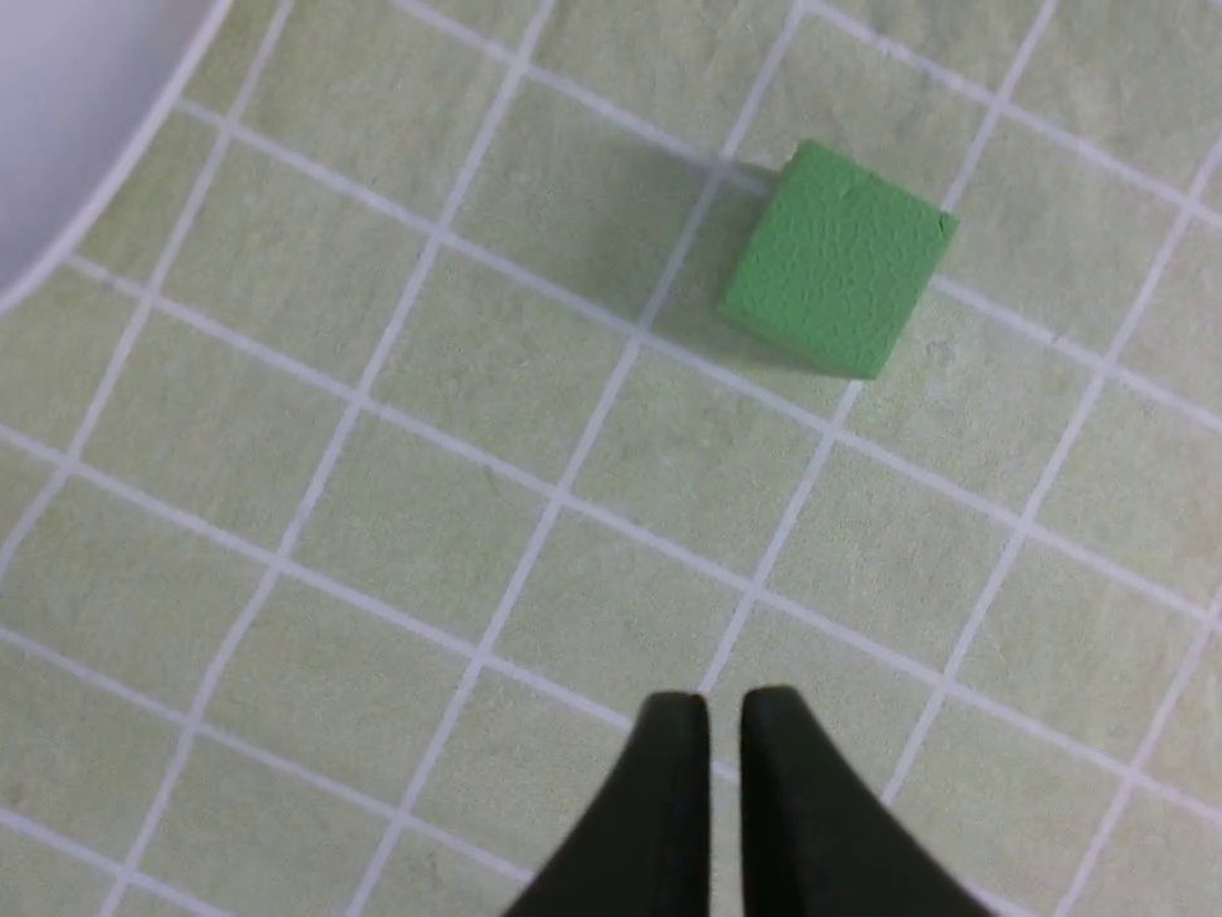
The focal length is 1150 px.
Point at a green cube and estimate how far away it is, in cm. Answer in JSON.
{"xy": [848, 243], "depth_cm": 22.4}
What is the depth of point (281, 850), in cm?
26.3
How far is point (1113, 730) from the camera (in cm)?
26.9
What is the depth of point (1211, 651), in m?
0.268
